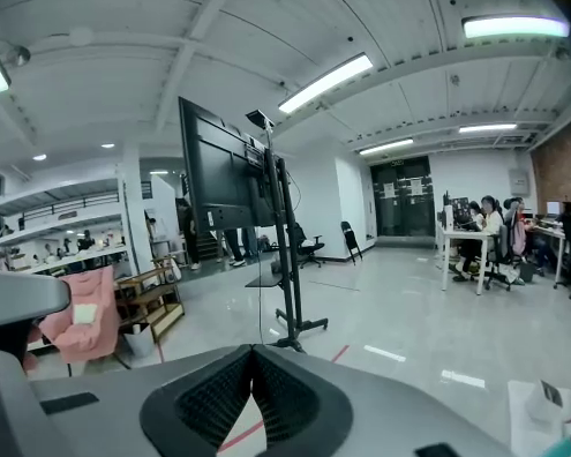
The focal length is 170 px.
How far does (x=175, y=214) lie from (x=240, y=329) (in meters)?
3.675

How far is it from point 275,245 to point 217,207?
4270 millimetres

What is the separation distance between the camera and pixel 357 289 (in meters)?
2.362

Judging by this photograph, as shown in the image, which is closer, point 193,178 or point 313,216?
point 193,178

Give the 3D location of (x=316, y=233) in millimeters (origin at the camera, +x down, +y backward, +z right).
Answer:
(117, -4238, 748)

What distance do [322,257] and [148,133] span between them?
424.4 centimetres

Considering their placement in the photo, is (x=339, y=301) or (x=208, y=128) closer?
(x=208, y=128)

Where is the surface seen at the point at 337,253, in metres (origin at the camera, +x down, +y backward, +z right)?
(0.546, -3.984, 1.199)

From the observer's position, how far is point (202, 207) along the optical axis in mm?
699

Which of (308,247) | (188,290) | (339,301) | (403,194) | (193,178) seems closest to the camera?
(193,178)

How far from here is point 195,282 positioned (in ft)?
8.192

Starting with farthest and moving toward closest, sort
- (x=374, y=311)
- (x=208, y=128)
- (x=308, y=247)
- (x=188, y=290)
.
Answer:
(x=308, y=247), (x=188, y=290), (x=374, y=311), (x=208, y=128)

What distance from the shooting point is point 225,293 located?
8.405ft

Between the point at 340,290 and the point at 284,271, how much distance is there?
1.601 m

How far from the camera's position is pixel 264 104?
2503 millimetres

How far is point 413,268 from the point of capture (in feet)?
9.911

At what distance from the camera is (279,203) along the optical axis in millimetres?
1136

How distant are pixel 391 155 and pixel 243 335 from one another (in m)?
5.606

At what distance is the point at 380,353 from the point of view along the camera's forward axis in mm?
1060

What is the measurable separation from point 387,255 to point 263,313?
12.044 ft

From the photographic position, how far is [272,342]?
1.319 metres

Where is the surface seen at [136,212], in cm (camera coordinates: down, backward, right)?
(-29.4, -186.9, -197.8)

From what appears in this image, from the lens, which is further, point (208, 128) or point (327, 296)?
point (327, 296)
